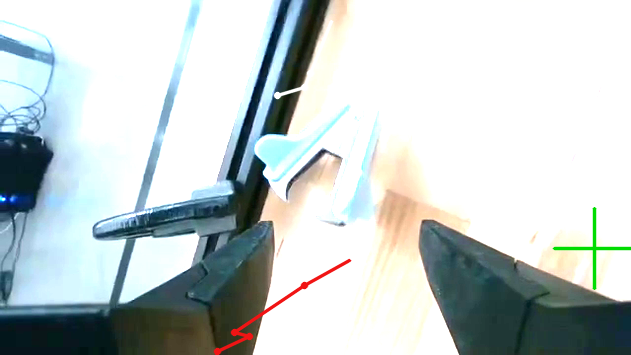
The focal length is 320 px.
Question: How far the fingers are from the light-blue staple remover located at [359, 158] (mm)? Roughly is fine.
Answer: 32

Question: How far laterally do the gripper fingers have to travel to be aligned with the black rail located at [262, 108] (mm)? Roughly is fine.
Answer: left by 40

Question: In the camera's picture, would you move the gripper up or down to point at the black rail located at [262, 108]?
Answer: up

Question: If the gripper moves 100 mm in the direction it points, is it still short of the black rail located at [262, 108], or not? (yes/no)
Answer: no

